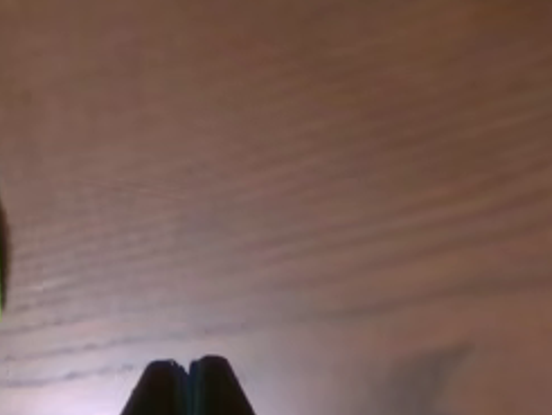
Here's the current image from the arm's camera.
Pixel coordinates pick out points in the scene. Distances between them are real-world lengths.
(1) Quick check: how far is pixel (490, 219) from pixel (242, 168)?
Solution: 8.1 centimetres
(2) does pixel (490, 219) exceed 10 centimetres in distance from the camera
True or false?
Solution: True
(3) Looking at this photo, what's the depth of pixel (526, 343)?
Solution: 25.1 centimetres
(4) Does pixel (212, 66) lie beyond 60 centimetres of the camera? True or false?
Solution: False
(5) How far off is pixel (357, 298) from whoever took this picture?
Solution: 25.2 centimetres
